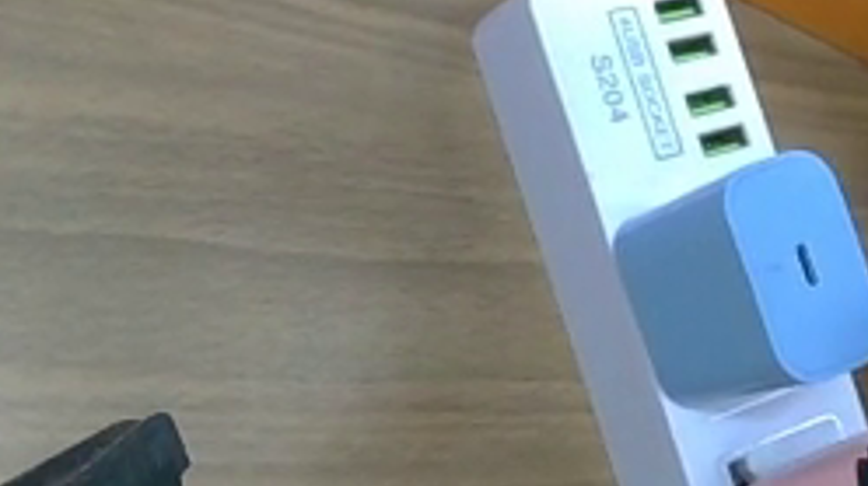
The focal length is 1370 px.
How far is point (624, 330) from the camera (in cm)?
28.8
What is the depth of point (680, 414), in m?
0.283
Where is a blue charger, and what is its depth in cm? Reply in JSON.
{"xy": [754, 291], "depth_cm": 24.6}
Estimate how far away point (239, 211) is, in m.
0.282
